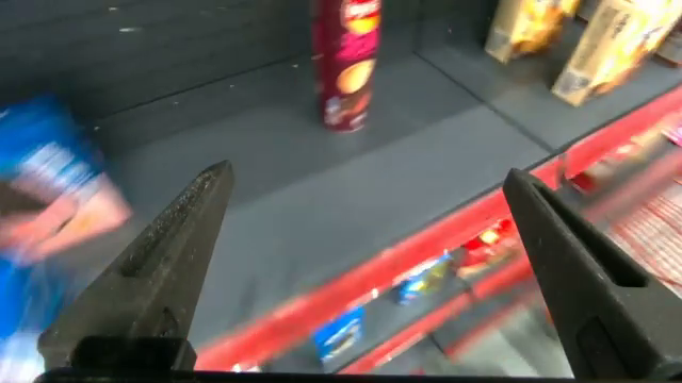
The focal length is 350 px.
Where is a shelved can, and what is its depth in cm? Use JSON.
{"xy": [346, 21], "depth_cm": 34.8}
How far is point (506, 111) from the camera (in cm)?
47.5
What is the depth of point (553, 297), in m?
0.097
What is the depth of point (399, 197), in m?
0.380
